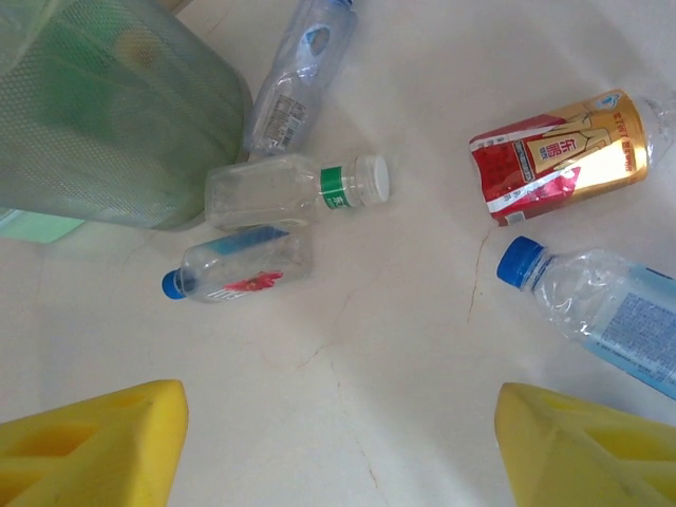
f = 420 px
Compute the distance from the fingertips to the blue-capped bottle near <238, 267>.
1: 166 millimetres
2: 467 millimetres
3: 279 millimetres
3: 279 millimetres
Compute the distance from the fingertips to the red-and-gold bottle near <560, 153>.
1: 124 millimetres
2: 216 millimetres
2: 216 millimetres
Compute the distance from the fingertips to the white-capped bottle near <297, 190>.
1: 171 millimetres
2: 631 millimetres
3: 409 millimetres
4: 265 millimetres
4: 265 millimetres
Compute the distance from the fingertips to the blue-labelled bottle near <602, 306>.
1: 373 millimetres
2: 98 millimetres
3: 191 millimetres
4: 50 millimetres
3: 191 millimetres
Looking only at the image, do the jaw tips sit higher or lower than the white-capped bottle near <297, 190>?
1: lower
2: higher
1: lower
